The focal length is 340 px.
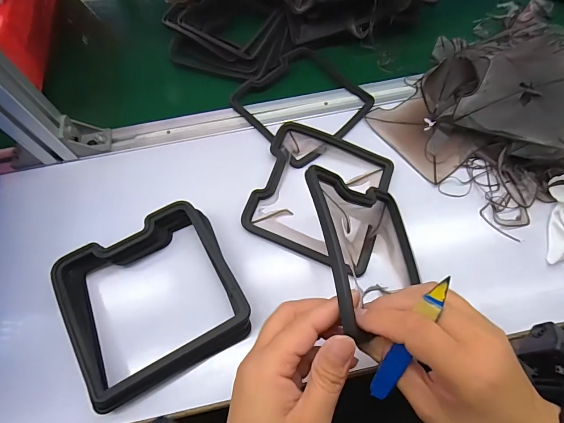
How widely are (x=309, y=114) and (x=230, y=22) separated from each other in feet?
0.700

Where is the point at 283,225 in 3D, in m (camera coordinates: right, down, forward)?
(0.003, 0.015, 0.381)

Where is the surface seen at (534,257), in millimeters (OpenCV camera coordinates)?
(263, 48, 344)

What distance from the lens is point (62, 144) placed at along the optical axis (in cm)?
41.6

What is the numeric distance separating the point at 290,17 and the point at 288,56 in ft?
0.240

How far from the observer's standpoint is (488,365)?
185mm

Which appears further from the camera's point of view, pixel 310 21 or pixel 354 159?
pixel 310 21

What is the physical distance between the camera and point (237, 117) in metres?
0.459

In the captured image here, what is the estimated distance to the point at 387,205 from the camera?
370 mm

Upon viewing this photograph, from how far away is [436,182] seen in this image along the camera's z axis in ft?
1.274

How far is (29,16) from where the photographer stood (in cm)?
48.3

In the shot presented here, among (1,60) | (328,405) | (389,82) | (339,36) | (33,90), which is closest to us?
(328,405)

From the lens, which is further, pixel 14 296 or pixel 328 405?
pixel 14 296

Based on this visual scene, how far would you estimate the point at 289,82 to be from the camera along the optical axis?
47.2 cm

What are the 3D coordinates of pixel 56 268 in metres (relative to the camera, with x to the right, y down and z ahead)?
(-0.216, 0.055, 0.345)

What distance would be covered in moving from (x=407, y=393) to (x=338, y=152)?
268 mm

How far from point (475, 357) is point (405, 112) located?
0.328 m

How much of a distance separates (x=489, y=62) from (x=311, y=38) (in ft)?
0.780

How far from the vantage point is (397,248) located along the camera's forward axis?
35.1 cm

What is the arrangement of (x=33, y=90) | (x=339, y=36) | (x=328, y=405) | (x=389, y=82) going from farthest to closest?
(x=339, y=36), (x=389, y=82), (x=33, y=90), (x=328, y=405)

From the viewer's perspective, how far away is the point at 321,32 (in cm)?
49.3

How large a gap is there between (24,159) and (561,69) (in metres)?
0.642
